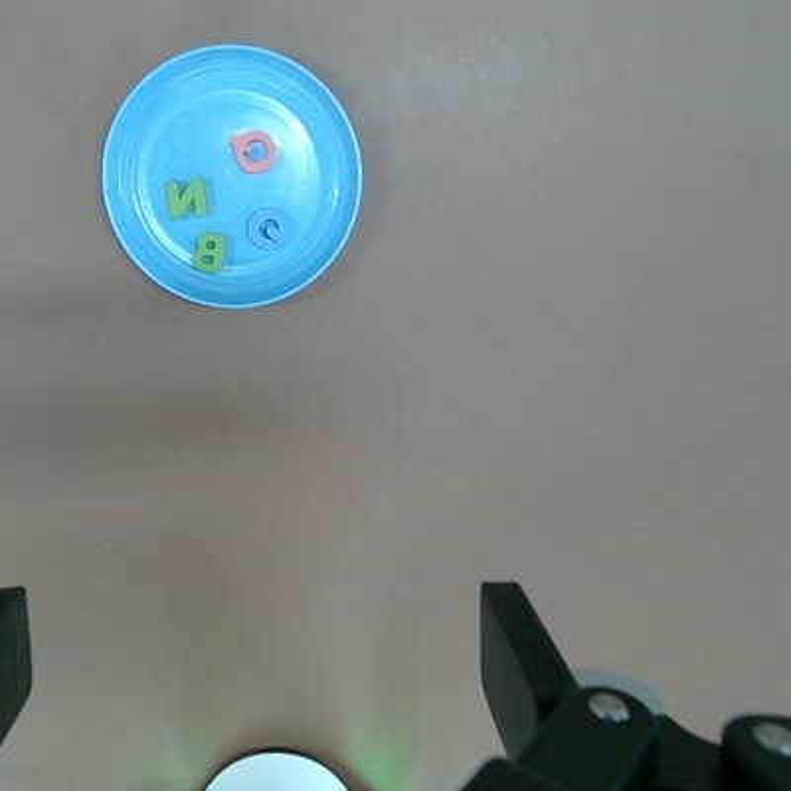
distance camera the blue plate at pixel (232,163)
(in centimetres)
60.1 cm.

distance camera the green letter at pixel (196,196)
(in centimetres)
60.2 cm.

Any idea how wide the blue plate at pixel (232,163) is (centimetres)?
19.6 cm.

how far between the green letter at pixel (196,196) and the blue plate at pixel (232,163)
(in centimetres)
3.8 cm.

